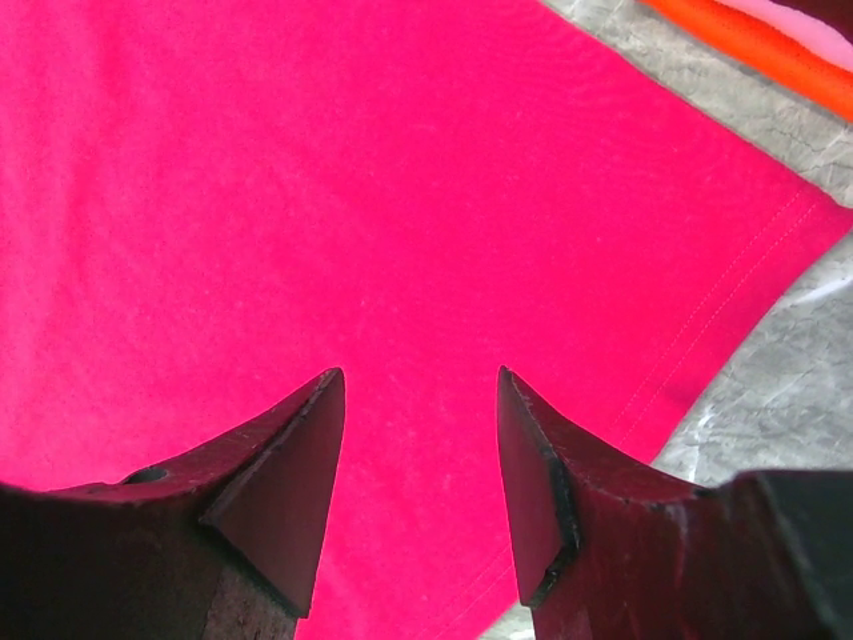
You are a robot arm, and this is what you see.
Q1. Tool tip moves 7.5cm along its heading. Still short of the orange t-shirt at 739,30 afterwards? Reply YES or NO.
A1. YES

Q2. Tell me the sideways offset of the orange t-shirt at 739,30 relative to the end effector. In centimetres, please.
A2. 10.6 to the right

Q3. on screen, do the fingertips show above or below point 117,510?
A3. above

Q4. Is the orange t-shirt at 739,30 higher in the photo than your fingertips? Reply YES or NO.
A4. YES

